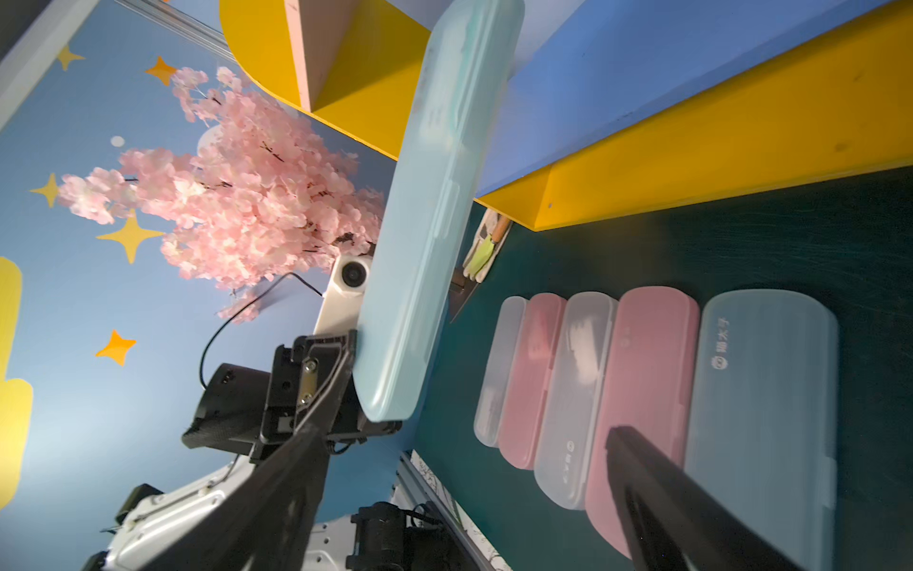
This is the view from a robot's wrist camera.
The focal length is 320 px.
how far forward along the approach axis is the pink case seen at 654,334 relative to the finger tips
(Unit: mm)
183mm.
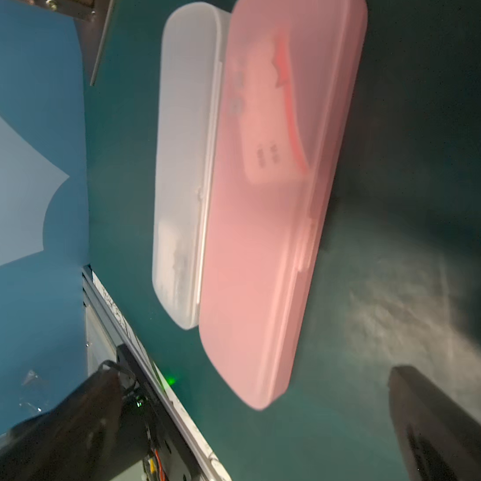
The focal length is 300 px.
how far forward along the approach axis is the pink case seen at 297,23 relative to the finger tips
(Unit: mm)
85mm.
